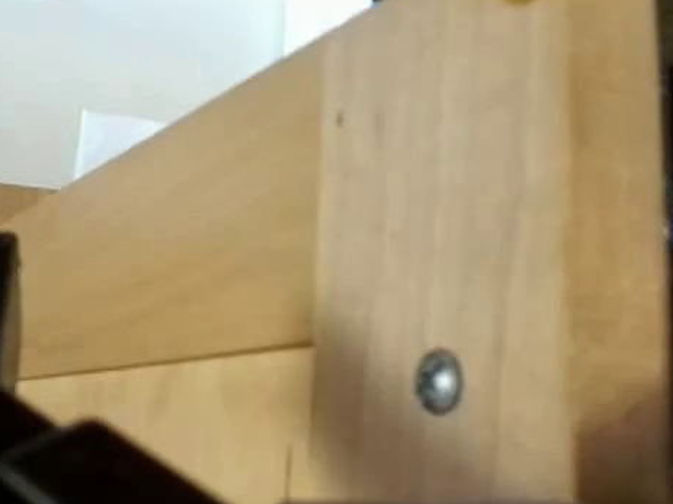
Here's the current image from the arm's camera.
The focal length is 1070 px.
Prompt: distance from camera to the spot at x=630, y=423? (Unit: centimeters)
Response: Looks like 13.5 centimeters.

